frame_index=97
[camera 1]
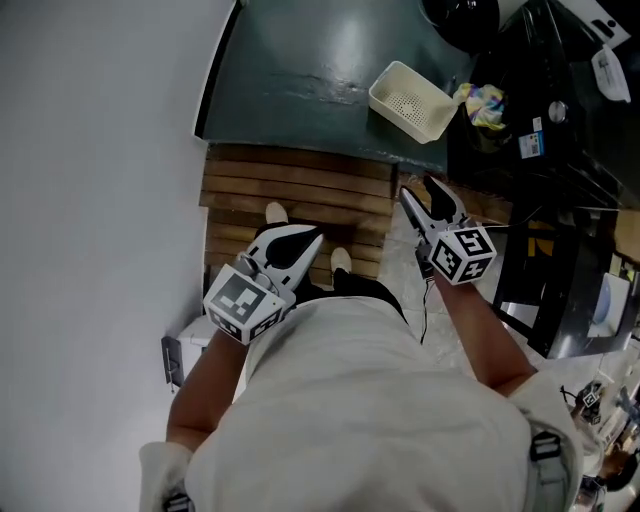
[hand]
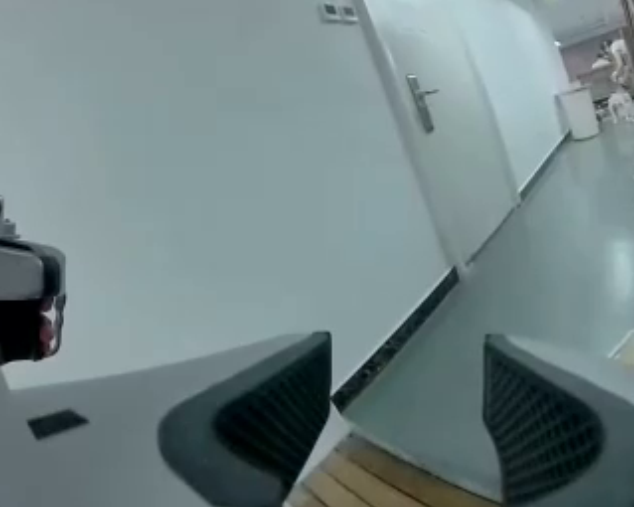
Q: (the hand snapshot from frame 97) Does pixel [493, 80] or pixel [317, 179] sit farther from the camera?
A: Pixel [493, 80].
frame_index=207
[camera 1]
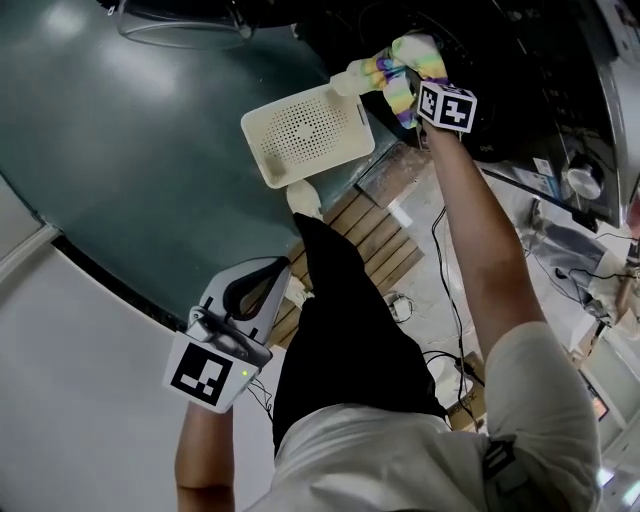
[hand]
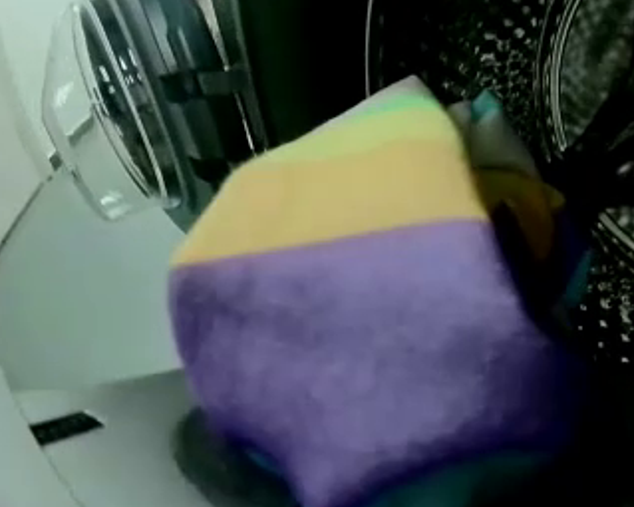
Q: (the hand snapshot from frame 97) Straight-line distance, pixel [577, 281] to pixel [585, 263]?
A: 15.3 centimeters.
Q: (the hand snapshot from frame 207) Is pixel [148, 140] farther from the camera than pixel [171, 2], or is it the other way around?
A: Pixel [148, 140].
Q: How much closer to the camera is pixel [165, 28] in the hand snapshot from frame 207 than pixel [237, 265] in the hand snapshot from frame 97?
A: 76.5 centimeters.
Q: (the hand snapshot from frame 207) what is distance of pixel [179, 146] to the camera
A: 29.0 centimeters.
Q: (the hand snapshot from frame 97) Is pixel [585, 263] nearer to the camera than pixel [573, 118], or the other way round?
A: Pixel [585, 263].
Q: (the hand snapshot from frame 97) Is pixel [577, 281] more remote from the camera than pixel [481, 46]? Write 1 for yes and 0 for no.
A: 0
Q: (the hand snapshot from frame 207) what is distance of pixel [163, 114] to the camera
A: 26.8 centimeters.
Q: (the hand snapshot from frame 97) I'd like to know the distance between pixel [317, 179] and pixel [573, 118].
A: 424.0 centimeters.
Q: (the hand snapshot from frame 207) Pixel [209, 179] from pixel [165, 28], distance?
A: 14.3 centimeters.
